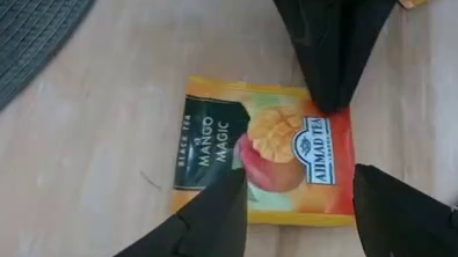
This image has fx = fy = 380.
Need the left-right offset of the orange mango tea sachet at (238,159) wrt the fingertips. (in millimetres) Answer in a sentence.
The off-center distance of the orange mango tea sachet at (238,159) from the gripper centerline is 21 mm left.
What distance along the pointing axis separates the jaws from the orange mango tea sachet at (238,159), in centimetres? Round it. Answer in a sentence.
For the fingertips to be even with the orange mango tea sachet at (238,159), the arm must advance 4 cm.
